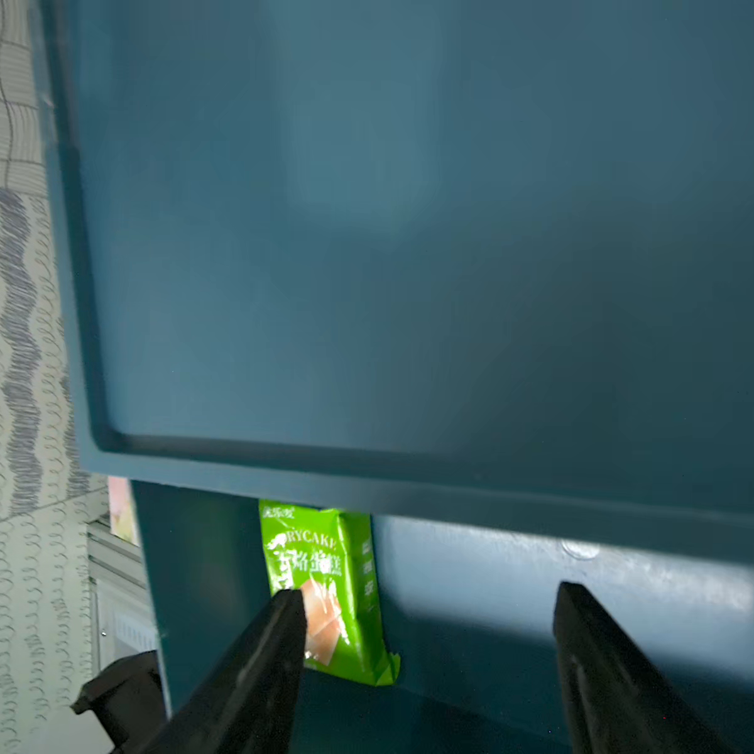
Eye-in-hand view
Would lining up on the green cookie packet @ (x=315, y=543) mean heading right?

No

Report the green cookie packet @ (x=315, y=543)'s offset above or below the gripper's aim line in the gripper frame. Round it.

Shift 0.04 meters down.

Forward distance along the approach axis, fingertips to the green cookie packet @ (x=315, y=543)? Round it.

Around 0.05 meters forward.

